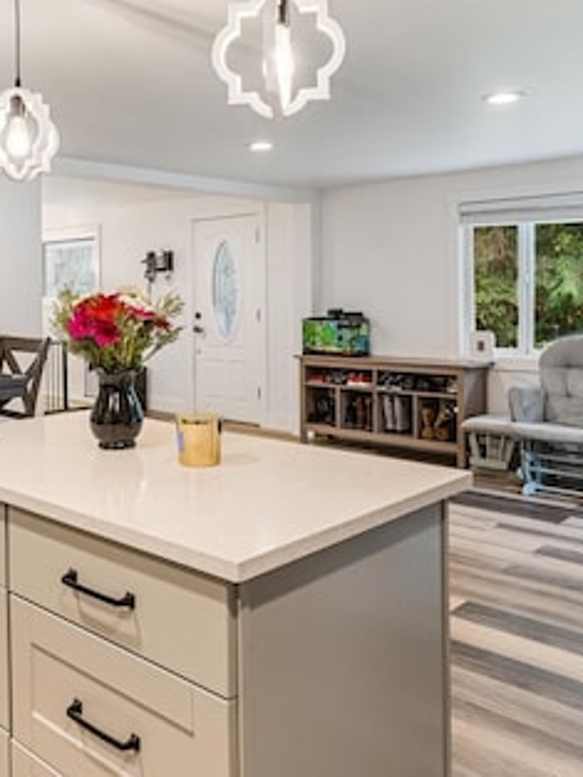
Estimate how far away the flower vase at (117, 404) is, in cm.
194.0
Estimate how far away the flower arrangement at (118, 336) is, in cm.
188.8
